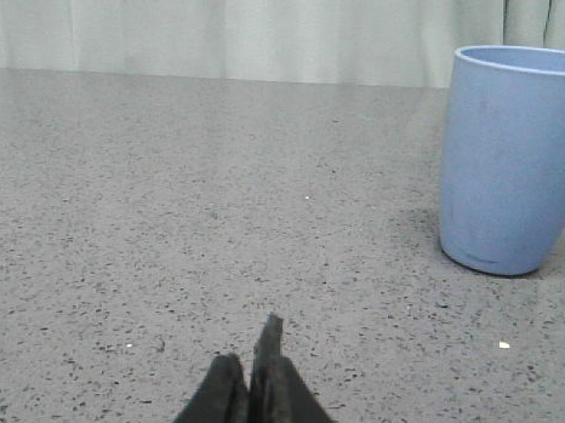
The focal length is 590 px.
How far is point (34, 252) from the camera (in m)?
0.317
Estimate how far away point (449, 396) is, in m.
0.227
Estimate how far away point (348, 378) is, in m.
0.234
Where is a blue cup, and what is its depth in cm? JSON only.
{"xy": [530, 114], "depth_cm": 26.4}
